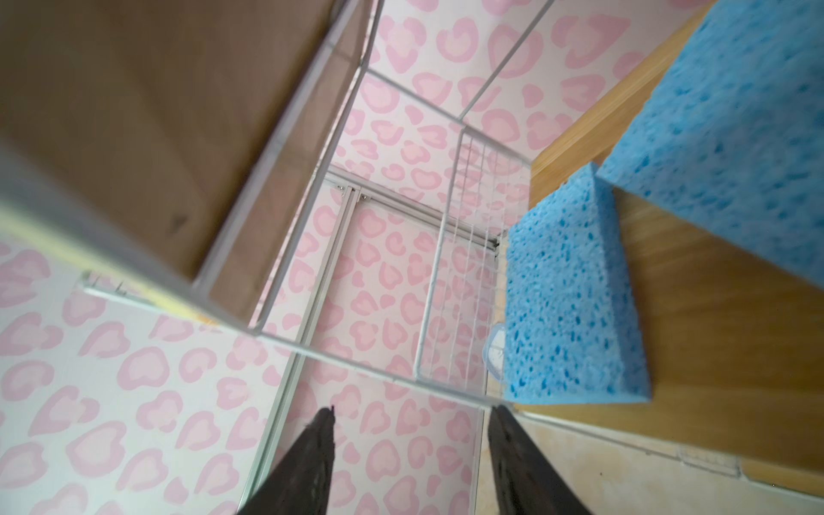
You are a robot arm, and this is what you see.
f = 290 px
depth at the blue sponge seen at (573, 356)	5.6 inches
